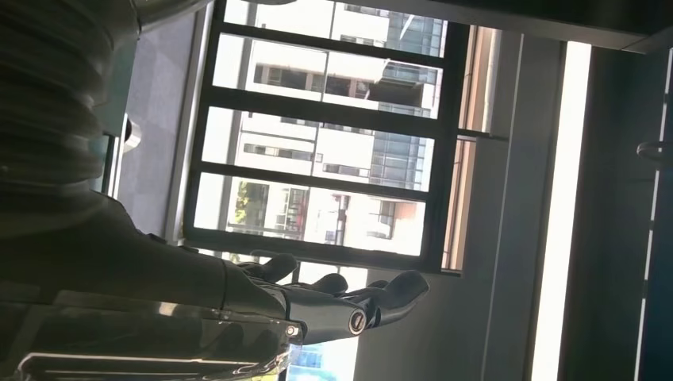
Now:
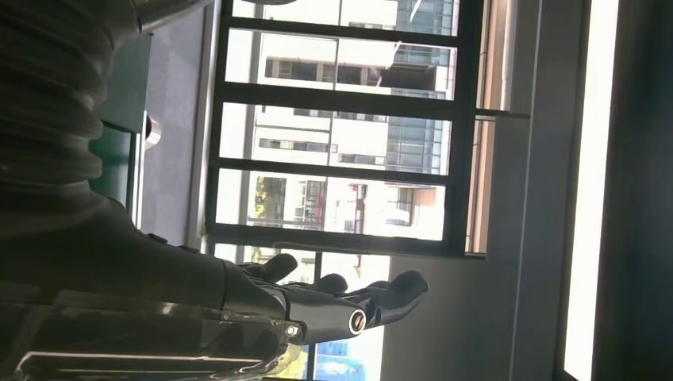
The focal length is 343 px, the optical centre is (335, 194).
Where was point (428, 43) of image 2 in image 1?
[415, 62]
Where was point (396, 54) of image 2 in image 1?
[385, 69]
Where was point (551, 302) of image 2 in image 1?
[522, 321]
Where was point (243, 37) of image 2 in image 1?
[233, 43]
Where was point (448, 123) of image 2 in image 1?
[431, 140]
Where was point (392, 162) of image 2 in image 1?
[376, 175]
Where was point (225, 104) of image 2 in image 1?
[211, 108]
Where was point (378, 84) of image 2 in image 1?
[366, 97]
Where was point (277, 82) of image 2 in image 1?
[265, 90]
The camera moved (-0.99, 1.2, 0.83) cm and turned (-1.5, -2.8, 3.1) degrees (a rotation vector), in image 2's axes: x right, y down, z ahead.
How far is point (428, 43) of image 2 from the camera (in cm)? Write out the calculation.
Match in image 1: (415, 62)
Lens distortion: small
Without the rotation = (415, 62) rotated by (1.5, 2.8, -3.1) degrees = (426, 45)
Parallax in x = 426 - 428 = -2 px, too small to triangulate
Estimated depth ≈ 257.4 cm
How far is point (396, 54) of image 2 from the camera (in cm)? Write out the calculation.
Match in image 1: (385, 69)
Lens distortion: small
Without the rotation = (385, 69) rotated by (1.5, 2.8, -3.1) degrees = (396, 55)
Parallax in y = 55 - 54 = 1 px, too small to triangulate
Estimated depth ≈ 259.4 cm
